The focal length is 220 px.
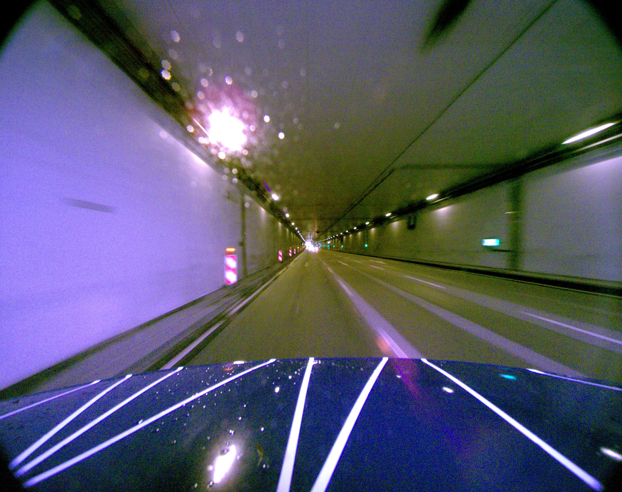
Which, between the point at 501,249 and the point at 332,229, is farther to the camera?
the point at 332,229

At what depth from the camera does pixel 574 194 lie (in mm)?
7736

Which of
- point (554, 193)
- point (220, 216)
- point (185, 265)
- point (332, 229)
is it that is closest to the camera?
point (185, 265)

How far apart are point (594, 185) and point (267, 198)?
14906 mm

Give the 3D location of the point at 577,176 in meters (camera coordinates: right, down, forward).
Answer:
(9.26, -2.51, 7.64)

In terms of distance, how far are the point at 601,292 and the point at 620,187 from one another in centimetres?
342

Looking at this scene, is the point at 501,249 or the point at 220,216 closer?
the point at 220,216

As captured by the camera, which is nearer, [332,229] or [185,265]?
[185,265]

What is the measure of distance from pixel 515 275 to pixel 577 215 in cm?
274

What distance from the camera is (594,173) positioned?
7.19m

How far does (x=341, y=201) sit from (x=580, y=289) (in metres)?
13.0

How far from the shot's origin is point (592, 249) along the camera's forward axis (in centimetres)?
730

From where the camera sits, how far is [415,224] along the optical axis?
19.4 metres

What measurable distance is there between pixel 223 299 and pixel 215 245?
6.06 ft

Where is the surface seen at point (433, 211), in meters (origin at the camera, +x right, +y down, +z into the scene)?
(9.18, -2.81, 16.46)

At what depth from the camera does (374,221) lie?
31.0 metres

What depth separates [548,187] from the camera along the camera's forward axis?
855cm

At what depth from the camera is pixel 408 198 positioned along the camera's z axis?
665 inches

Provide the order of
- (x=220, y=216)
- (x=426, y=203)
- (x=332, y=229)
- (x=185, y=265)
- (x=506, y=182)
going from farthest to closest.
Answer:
1. (x=332, y=229)
2. (x=426, y=203)
3. (x=506, y=182)
4. (x=220, y=216)
5. (x=185, y=265)

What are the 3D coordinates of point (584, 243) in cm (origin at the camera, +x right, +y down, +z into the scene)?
(936, -16, 750)

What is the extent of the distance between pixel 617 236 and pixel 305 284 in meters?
10.2

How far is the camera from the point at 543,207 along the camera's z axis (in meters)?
8.76

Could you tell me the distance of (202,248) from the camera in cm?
649
